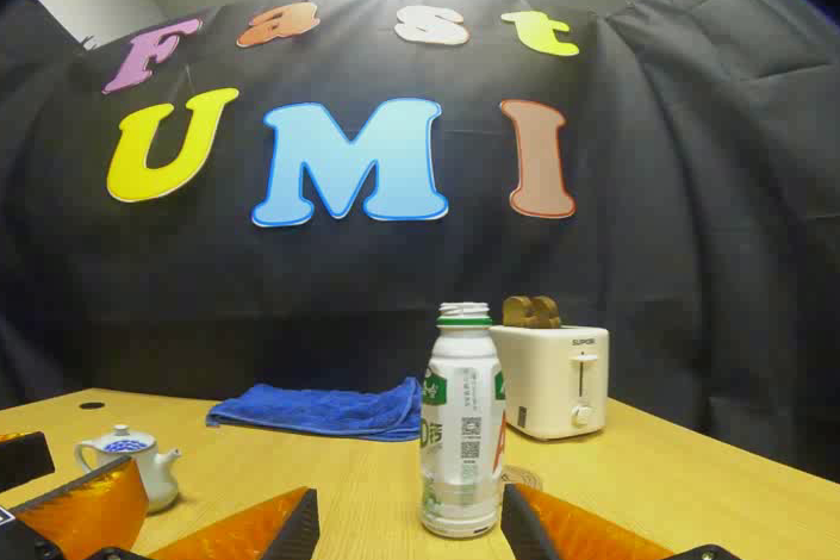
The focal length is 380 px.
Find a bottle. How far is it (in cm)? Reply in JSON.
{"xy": [461, 381], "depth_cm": 24.2}
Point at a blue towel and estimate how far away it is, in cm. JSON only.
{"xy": [335, 414], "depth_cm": 52.9}
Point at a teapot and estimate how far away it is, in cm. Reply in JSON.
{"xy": [123, 443], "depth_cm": 23.6}
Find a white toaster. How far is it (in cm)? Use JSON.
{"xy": [552, 358], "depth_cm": 44.5}
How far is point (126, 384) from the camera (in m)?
0.647
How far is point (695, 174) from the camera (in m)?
0.561
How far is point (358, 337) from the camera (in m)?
0.658
